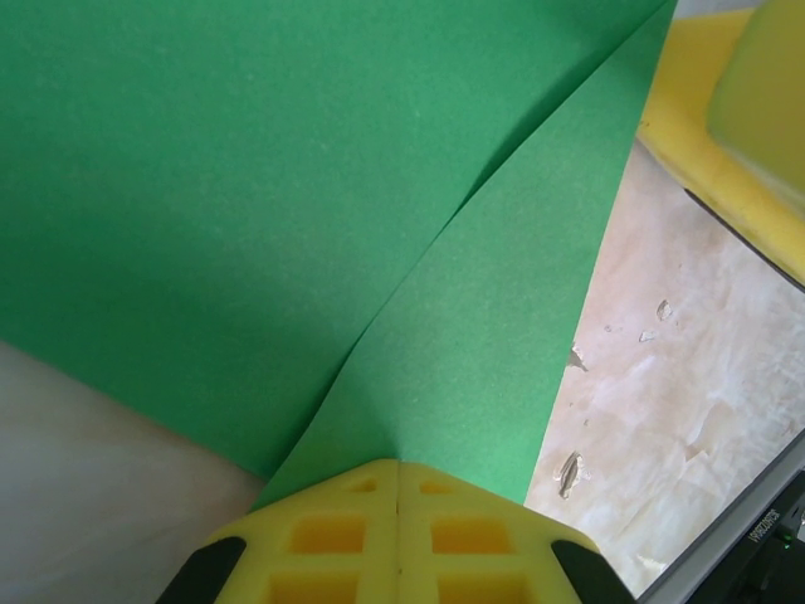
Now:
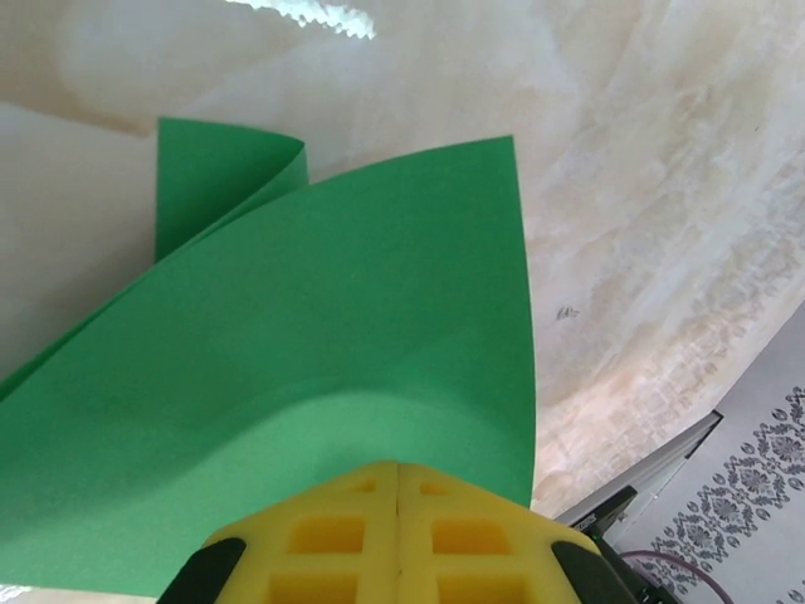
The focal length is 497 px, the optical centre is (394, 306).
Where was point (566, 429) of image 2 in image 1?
[720, 317]
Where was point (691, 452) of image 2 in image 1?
out of view
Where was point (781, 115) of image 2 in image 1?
out of view
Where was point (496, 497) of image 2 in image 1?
on the gripper
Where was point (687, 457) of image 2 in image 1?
out of view
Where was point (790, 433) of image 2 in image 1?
out of view
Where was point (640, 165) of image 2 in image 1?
out of view
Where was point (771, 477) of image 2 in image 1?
out of view
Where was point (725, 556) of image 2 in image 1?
out of view
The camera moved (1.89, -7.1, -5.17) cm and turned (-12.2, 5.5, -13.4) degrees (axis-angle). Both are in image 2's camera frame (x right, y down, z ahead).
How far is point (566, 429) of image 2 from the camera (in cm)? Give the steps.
In image 1: (720, 317)
Lens distortion: small
Corrected for the turn = (720, 317) rotated by (12.2, -5.5, 13.4) degrees = (658, 280)
Shift in y = 280 - 429 = -149 px
Pixels from centre = 280 - 306 = -26 px
Depth = (focal length * move down - pixels from centre * move ahead) / shift = (497 * (-7.1) - (-26) * (-5.17)) / (-149) = (-3528.7 - 134.42) / (-149) = -3663.12 / (-149) = 24.6 cm
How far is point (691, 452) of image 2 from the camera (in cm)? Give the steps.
In image 1: out of view, so can't triangulate
Depth ≈ 66.7 cm
